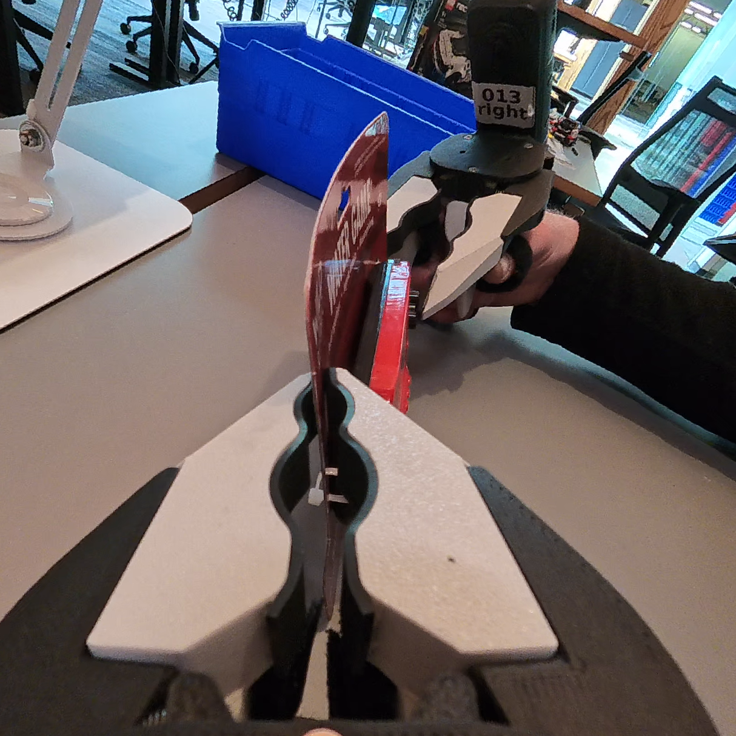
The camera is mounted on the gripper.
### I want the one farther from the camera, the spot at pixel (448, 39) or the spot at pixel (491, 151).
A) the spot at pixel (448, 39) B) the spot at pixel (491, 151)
A

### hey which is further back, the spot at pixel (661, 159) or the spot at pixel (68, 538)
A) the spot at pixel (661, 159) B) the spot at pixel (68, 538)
A

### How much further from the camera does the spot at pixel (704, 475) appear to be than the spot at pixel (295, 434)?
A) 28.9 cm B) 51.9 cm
A

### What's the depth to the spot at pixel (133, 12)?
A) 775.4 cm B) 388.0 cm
B

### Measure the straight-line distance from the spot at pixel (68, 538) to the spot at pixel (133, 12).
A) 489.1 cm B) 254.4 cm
A

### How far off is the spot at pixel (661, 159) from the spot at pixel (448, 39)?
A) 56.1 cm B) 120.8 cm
B

